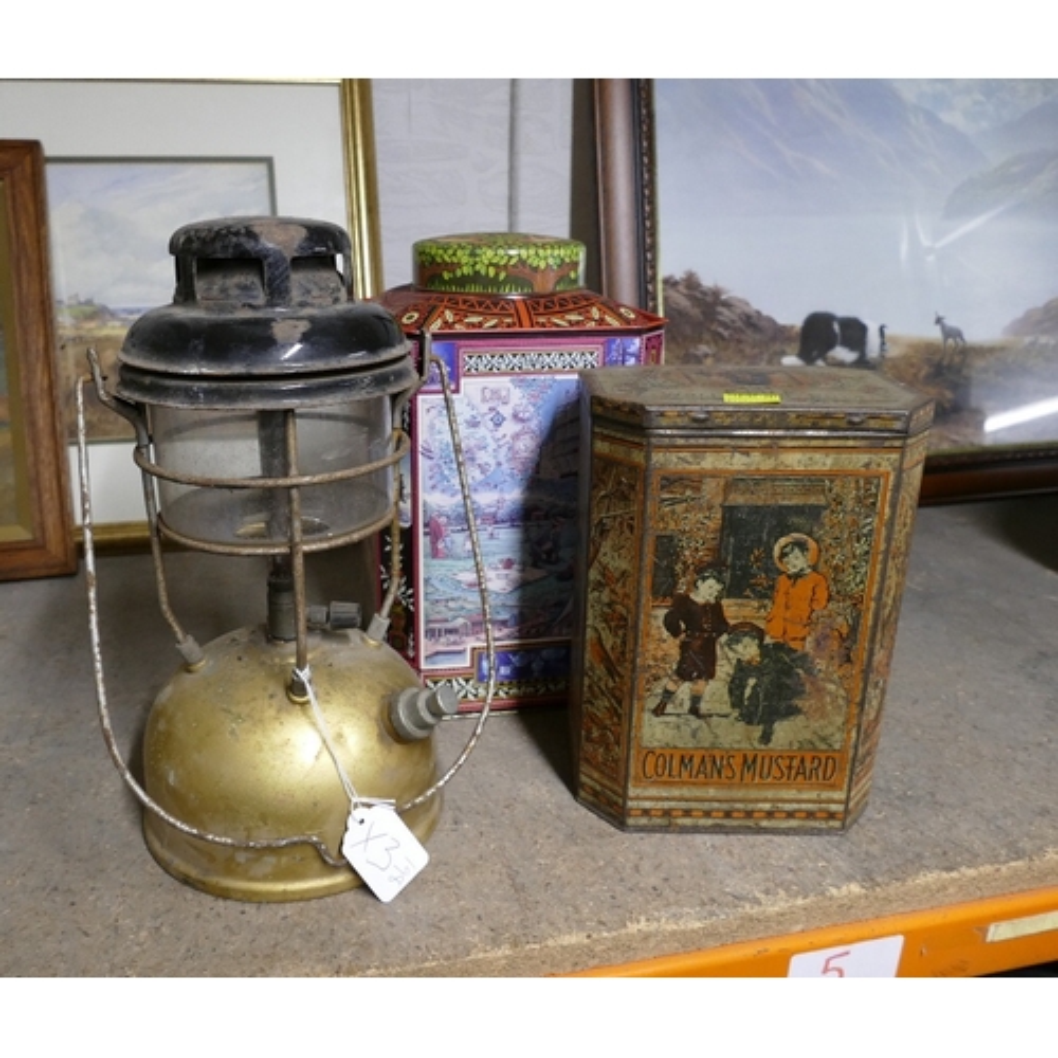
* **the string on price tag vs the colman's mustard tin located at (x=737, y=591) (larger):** the colman's mustard tin
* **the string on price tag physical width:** 3.0 cm
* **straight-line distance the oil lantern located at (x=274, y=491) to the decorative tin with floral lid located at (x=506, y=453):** 15.1 cm
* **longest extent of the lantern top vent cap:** 7.8 cm
